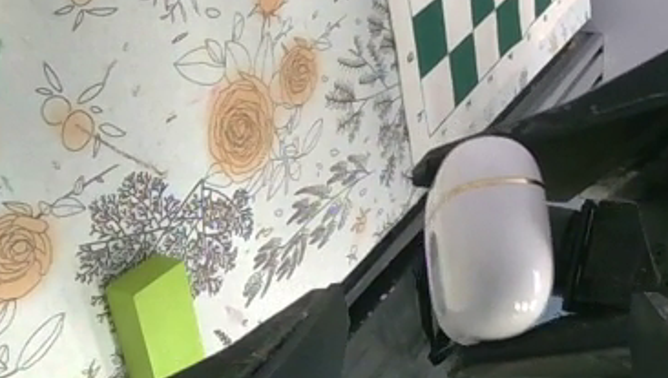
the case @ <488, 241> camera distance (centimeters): 16
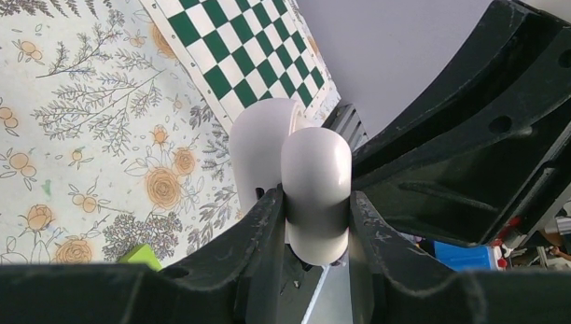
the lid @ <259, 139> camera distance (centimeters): 14
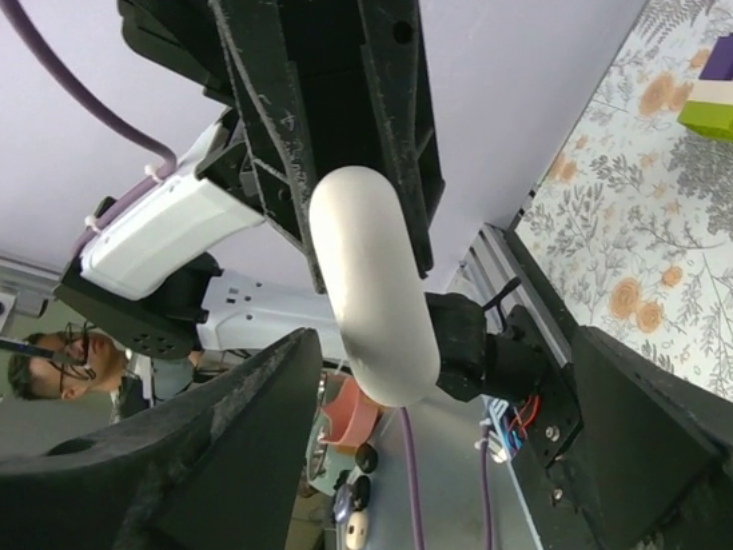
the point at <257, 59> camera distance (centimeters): 19
